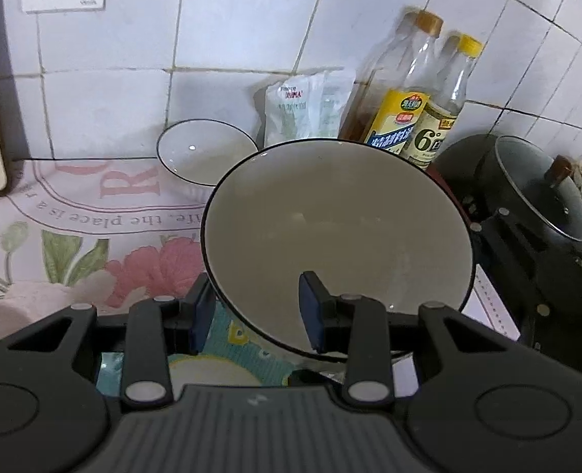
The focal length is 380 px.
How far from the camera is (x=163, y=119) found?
43.5 centimetres

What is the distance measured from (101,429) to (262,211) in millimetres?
134

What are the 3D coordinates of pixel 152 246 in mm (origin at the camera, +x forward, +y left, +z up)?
(394, 148, -12)

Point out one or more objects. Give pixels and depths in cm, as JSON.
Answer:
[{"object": "small bowl", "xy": [193, 151], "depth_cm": 45.6}, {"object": "big bowl", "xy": [337, 245], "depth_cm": 18.8}, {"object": "bag", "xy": [309, 110], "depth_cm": 45.3}]

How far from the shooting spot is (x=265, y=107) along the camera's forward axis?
47.1 centimetres

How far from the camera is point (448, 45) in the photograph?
1.522 feet

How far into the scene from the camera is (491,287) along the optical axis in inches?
20.09

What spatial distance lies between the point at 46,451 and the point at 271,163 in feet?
0.515

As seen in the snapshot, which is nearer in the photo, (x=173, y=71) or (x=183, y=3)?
(x=183, y=3)

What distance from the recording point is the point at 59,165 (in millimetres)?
407

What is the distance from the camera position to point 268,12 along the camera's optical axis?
0.363 meters

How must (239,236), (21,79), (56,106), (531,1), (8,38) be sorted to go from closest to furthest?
(239,236) → (8,38) → (21,79) → (56,106) → (531,1)

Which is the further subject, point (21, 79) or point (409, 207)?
point (21, 79)

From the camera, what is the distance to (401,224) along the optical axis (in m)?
0.184

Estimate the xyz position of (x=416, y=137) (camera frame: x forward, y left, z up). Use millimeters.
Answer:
(540, -190, 143)

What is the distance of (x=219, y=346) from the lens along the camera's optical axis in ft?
1.091

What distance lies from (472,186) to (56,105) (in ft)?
2.120

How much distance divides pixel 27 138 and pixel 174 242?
0.762ft
